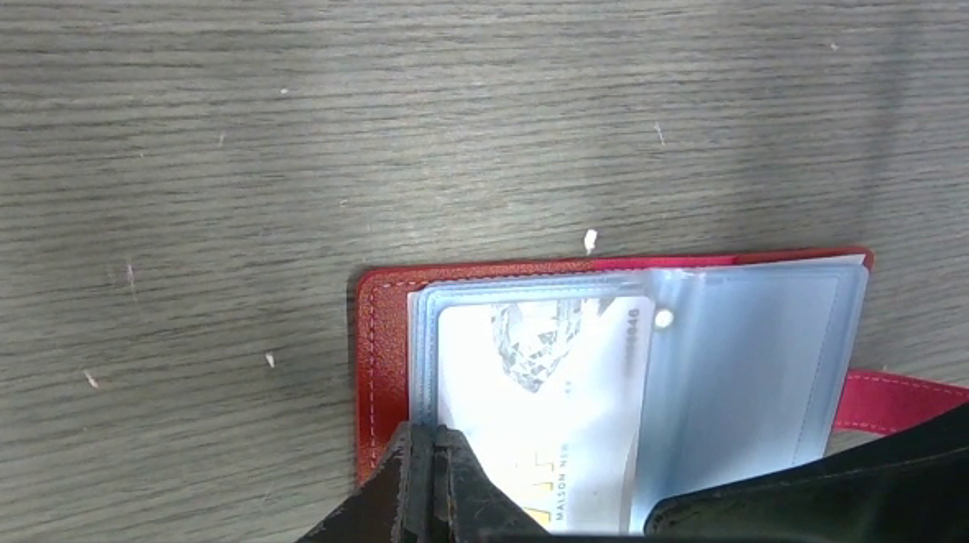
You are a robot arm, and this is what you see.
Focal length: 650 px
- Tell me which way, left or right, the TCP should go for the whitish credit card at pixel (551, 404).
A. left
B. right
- B. right
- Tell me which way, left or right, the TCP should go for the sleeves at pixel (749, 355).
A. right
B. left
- A. right
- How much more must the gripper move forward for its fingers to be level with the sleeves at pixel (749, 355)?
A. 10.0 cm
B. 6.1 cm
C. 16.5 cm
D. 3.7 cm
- D. 3.7 cm
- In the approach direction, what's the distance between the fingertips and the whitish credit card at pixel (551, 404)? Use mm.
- 14 mm
